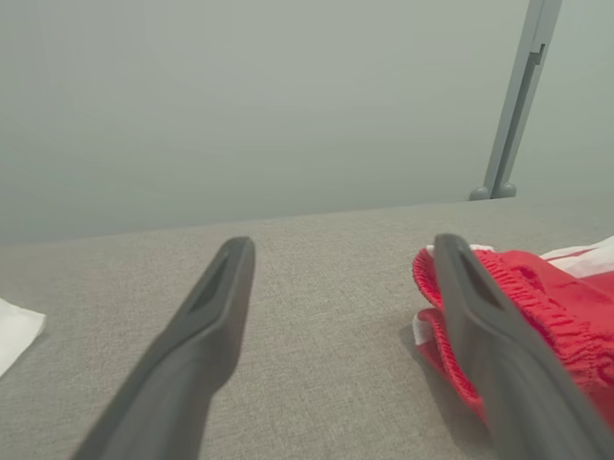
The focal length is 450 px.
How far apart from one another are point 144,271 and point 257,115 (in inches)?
14.96

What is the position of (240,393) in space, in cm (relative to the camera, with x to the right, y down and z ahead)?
(-3.2, 8.1, 23.2)

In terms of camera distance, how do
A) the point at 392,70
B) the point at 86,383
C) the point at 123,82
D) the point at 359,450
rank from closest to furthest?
the point at 359,450, the point at 86,383, the point at 123,82, the point at 392,70

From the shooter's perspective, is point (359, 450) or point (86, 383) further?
point (86, 383)

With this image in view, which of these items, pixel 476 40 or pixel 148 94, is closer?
pixel 148 94

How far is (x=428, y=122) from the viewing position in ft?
2.414

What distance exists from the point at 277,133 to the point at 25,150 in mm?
325

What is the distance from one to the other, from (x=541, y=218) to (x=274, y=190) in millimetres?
407

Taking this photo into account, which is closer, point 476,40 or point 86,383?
point 86,383

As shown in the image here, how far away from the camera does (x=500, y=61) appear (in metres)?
0.714

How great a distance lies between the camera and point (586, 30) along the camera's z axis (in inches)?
28.55

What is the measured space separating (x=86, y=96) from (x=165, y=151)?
4.58 inches

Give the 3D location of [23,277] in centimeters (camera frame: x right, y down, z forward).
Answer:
(-19.1, 3.2, 32.4)

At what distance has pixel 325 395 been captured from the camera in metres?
0.230

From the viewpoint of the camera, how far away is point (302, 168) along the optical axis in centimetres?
71.7

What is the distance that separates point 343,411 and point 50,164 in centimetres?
55.6

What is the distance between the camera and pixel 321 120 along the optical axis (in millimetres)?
685

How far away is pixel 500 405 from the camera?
0.223ft

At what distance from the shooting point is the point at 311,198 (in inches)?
29.33

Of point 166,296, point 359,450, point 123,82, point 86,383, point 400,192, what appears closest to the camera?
point 359,450

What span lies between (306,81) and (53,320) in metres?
0.481

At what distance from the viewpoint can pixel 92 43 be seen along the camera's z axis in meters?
0.561

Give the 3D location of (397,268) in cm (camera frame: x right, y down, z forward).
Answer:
(6.8, 2.9, 33.9)
